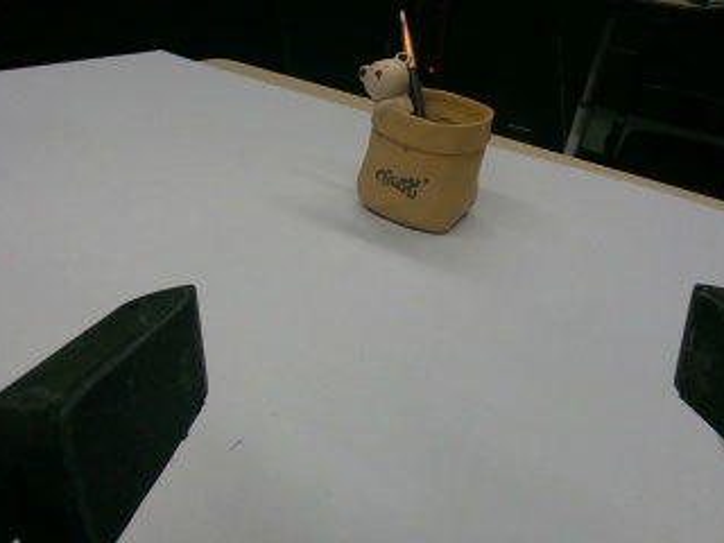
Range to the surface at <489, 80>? 2010 millimetres.
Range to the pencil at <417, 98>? 327 millimetres.
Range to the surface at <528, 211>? 369 millimetres.
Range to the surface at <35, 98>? 487 millimetres.
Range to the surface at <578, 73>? 1749 millimetres.
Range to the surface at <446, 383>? 226 millimetres.
